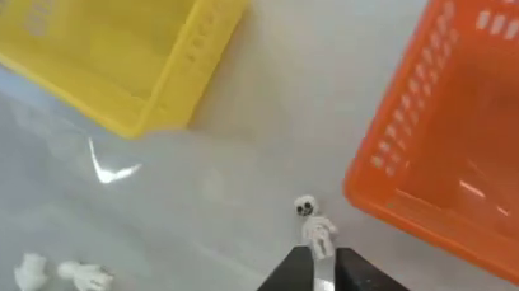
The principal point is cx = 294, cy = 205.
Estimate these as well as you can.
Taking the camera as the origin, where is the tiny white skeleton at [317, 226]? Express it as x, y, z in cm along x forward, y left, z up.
(23.0, -1.4, -1.3)

